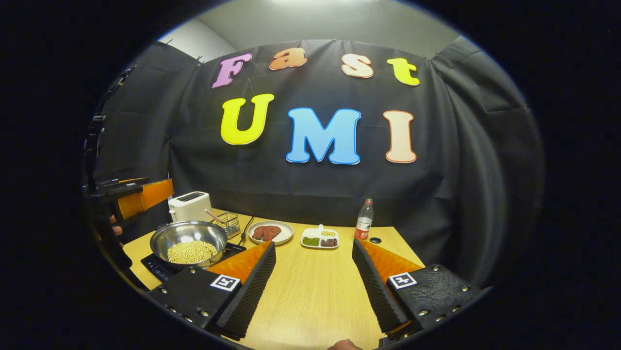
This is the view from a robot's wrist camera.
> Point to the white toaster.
column 190, row 205
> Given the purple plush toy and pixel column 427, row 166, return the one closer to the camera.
Can't see any purple plush toy
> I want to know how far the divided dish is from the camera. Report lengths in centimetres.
62.9cm
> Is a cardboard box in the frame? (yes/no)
No
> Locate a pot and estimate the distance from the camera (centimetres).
column 187, row 232, 38.4cm
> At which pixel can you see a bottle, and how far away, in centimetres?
column 363, row 225, 57.2cm
